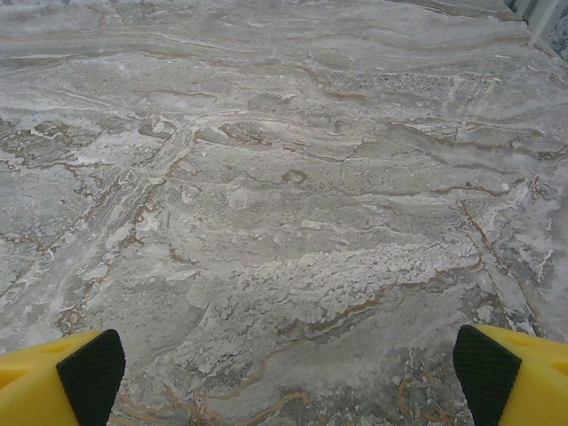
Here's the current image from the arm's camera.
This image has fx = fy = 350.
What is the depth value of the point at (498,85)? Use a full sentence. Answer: The range from the camera to the point at (498,85) is 26.8cm.
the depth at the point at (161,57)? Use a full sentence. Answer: The depth at the point at (161,57) is 29.8cm.
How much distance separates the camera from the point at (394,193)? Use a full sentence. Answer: The photo places the point at (394,193) at a depth of 20.1cm.
